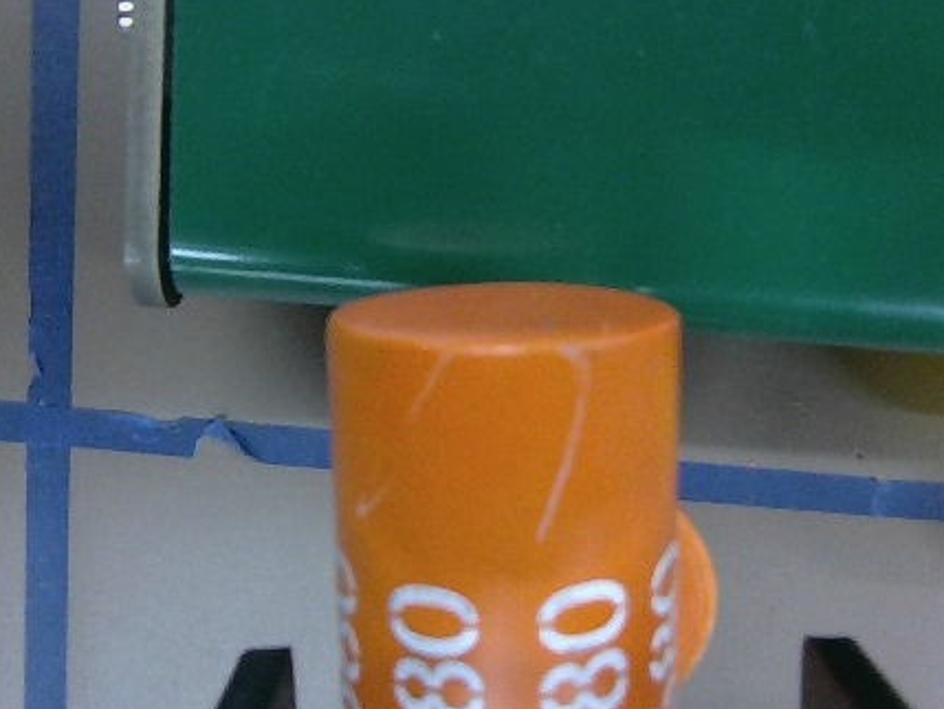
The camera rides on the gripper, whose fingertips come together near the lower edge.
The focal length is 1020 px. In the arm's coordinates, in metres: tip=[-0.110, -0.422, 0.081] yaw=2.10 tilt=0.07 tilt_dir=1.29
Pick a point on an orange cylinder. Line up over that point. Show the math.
Orange cylinder: at (524, 584)
Going straight down, the gripper lands at: (544, 683)
Error right in the picture ≈ -0.006 m
Error up in the picture ≈ 0.033 m
Picture right, in the arm's axes = (cos(yaw), sin(yaw)) = (cos(2.10), sin(2.10)) = (-0.505, 0.863)
Picture up, in the arm's axes = (-sin(yaw), cos(yaw)) = (-0.863, -0.505)
Move = error right * picture right + error up * picture up = -0.006 * (-0.505, 0.863) + 0.033 * (-0.863, -0.505) = (-0.025, -0.022) m
Target = tip + move = (-0.110, -0.422) + (-0.025, -0.022) = (-0.135, -0.444) m
Distance to move = sqrt((-0.025)^2 + (-0.022)^2) = 0.033 m
Lined up already (within 0.02 m)? 0.033 >= 0.02, so no
